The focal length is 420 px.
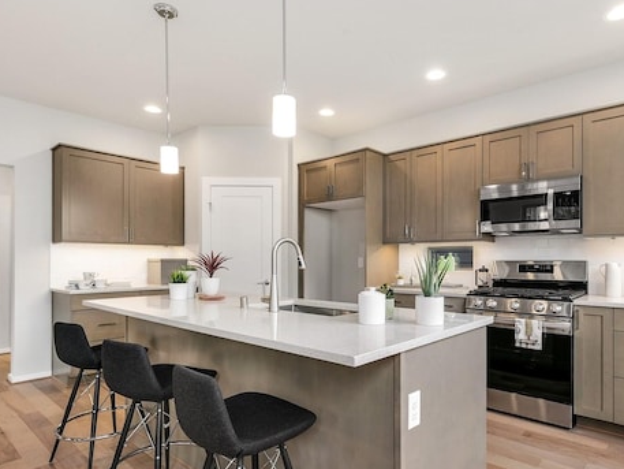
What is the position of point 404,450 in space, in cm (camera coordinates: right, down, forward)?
(32, 75, 139)

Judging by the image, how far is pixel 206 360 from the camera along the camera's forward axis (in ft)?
7.53

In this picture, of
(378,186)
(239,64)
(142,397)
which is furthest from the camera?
(378,186)

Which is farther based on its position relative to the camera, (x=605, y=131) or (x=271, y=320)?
(x=605, y=131)

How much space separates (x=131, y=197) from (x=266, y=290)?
182 cm

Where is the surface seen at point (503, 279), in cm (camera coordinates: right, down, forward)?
(176, 42, 371)

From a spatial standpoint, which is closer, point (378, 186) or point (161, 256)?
point (378, 186)

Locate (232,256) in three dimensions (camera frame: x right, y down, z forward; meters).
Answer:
(-0.90, 0.26, 4.89)

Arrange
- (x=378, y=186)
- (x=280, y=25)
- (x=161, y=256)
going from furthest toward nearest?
(x=161, y=256) > (x=378, y=186) > (x=280, y=25)

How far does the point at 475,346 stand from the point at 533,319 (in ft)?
4.68

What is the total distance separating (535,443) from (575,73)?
292 cm

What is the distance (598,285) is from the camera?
3198 millimetres

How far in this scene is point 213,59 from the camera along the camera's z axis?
342cm

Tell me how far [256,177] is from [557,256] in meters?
3.24

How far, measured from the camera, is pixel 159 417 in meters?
1.89

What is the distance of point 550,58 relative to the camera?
316 cm

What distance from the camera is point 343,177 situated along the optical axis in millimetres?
4470

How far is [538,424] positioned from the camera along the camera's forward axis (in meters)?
2.90

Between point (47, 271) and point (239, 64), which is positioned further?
point (47, 271)

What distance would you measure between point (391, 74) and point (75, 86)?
285 cm

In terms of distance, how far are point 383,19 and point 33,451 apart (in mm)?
3521

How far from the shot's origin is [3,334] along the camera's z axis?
5.55 m

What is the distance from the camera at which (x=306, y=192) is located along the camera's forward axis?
16.0 ft
